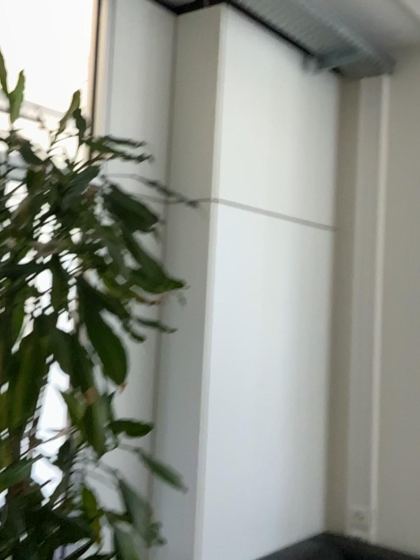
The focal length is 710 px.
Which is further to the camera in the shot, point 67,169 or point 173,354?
point 173,354

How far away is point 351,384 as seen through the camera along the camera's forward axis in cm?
358

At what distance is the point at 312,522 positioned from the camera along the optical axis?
139 inches

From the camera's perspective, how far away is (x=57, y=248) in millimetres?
1658

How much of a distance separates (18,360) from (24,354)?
0.10 ft

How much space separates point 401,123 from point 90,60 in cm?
164

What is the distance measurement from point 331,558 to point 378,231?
156cm

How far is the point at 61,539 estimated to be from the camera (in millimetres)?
1736

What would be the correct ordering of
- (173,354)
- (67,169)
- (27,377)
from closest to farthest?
(27,377), (67,169), (173,354)

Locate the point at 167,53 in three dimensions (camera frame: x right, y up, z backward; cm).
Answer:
(-18, 96, -296)

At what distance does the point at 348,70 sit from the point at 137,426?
8.32 feet

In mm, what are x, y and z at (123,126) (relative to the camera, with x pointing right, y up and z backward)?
(-346, 617, -2810)

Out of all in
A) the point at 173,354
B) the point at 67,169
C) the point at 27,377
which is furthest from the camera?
the point at 173,354

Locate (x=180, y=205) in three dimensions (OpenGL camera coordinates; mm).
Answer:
(-123, 306, -2890)

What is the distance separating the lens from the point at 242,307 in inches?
121

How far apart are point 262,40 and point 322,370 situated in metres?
1.65

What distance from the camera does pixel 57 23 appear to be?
426cm

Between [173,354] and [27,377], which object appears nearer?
[27,377]

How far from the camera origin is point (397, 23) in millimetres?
3119

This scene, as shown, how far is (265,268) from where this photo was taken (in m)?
3.24

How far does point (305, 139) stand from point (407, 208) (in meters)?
0.61

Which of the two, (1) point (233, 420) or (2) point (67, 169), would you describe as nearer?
(2) point (67, 169)

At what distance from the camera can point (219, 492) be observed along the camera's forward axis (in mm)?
2959
